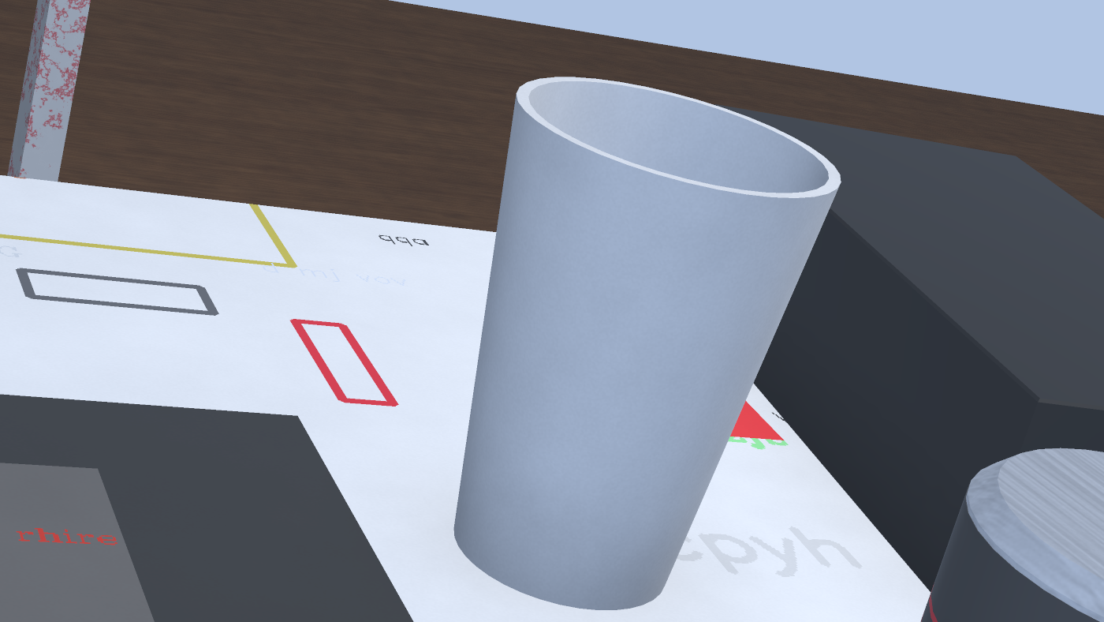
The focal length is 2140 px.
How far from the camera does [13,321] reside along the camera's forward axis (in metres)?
0.598

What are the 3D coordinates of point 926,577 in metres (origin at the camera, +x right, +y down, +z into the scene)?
(0.103, 0.073, 0.586)

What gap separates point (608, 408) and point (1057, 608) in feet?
0.575

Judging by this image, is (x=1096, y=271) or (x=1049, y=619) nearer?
(x=1049, y=619)

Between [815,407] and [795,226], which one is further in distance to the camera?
[815,407]

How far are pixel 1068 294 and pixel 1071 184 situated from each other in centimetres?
467.9

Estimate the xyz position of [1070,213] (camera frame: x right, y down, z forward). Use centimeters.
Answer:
(17.9, -3.4, 73.9)

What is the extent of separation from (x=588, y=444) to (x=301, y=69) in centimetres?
396.0

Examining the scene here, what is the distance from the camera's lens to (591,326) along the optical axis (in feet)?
1.616

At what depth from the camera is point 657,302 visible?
48.7cm

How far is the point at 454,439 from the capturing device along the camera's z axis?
0.600 meters

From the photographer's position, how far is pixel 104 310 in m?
0.622

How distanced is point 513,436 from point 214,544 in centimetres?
7.6

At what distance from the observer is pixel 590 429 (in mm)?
503

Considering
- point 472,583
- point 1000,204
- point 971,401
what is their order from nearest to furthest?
point 472,583 < point 971,401 < point 1000,204

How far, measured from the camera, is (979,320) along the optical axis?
59.6cm

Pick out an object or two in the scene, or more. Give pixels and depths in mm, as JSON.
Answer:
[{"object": "cup", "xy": [624, 329], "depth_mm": 491}]

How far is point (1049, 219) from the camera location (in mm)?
723
